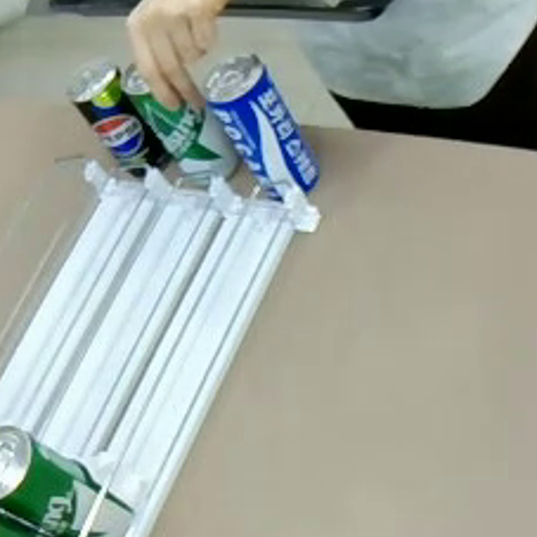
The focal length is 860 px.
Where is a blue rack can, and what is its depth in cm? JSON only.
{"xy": [242, 93], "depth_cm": 62.2}
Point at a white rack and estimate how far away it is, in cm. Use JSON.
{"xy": [110, 374], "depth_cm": 70.2}
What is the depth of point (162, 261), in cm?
73.7
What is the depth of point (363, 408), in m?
0.609
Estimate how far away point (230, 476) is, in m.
0.623
